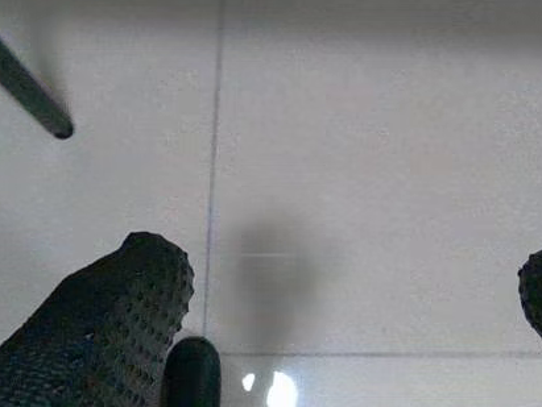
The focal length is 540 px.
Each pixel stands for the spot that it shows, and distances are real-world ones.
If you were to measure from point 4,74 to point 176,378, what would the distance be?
1.117 ft

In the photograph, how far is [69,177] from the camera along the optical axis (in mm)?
658

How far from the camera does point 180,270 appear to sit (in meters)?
0.100

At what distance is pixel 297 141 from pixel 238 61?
5.10 inches

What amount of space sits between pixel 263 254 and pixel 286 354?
0.120 metres

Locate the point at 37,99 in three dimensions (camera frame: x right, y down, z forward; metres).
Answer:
(-0.240, -0.108, 0.581)

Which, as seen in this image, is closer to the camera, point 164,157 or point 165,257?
point 165,257

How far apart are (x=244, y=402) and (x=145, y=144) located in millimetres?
327

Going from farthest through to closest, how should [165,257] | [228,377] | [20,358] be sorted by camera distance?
[228,377], [165,257], [20,358]

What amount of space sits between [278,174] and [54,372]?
1.975 feet

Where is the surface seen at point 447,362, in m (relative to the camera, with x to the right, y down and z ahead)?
(0.211, 0.192, 0.620)

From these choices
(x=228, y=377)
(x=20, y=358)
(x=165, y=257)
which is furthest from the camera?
(x=228, y=377)

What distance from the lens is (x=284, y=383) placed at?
2.010ft

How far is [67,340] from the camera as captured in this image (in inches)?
2.70

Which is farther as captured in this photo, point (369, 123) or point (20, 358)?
point (369, 123)

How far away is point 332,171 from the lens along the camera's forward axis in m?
0.665

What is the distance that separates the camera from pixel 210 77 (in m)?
0.687

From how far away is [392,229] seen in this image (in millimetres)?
652

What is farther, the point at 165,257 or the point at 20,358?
the point at 165,257

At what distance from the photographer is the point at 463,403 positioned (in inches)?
24.04

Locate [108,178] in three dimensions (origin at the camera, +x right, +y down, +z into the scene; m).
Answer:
(-0.192, -0.029, 0.658)

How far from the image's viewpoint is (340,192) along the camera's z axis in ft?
2.165

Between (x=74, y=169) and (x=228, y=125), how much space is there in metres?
0.189
